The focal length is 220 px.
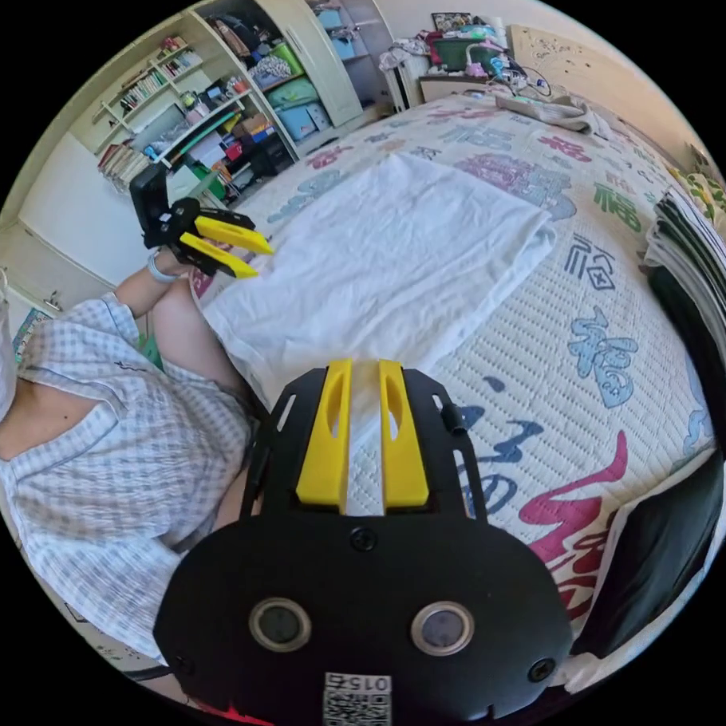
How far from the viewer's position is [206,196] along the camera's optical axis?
1.224 meters

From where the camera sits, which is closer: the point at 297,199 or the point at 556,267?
the point at 556,267

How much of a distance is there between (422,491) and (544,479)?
5.61 inches

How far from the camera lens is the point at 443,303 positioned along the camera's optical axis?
0.187 meters

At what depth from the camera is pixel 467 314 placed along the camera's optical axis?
17.6cm

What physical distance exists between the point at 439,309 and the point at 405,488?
16.1 cm

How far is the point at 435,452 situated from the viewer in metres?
0.069

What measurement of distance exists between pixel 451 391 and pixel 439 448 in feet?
0.354

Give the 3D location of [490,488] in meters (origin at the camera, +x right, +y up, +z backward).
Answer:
(0.094, -0.092, -0.134)

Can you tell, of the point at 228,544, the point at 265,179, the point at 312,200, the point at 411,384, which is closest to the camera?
the point at 228,544

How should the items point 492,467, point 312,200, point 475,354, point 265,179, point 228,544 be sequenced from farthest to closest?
point 265,179 → point 312,200 → point 475,354 → point 492,467 → point 228,544

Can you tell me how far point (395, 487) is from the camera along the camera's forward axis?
60 mm

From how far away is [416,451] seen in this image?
0.070 metres

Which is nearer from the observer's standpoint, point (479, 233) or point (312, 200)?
point (479, 233)

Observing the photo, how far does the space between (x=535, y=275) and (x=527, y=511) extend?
8.14 inches

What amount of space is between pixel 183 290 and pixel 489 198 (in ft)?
1.866

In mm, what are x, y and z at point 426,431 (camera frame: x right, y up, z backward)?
(23, -25, -77)

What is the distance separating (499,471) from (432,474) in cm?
11.6

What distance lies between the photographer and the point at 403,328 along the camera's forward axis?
0.628ft

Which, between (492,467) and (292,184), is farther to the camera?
(292,184)

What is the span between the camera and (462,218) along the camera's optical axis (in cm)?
21.1

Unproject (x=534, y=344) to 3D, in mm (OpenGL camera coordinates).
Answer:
(142, 16, -154)

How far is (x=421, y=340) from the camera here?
0.183 m
